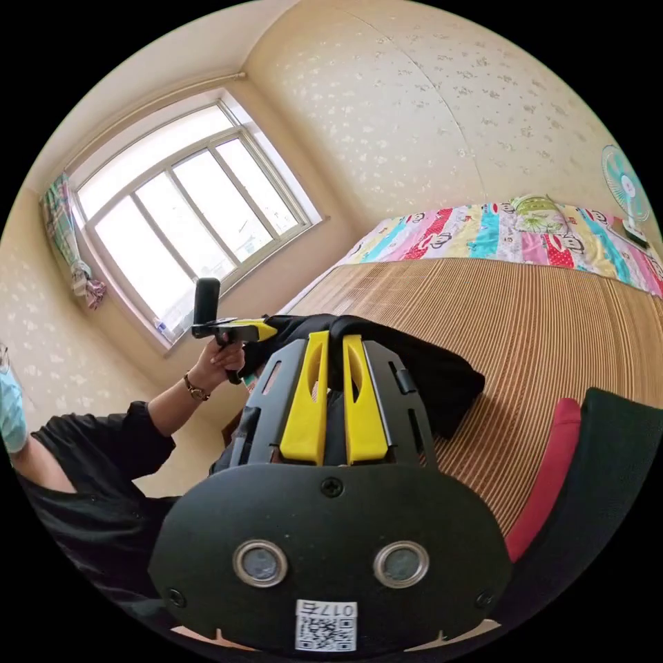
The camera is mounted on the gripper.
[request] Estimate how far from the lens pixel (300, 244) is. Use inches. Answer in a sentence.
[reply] Pixel (300, 244) appears at a camera distance of 60.7 inches.
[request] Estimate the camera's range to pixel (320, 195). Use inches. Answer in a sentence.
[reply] From the viewpoint of this photo, pixel (320, 195) is 60.0 inches away.
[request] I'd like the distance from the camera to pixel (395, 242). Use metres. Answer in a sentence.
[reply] The depth of pixel (395, 242) is 1.031 metres.
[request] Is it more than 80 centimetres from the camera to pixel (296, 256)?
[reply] yes
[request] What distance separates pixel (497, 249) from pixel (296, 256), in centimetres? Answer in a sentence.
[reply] From pixel (497, 249) to pixel (296, 256) it is 142.7 centimetres.
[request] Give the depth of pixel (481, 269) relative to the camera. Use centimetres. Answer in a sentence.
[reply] Looking through the camera, pixel (481, 269) is about 52.1 centimetres away.
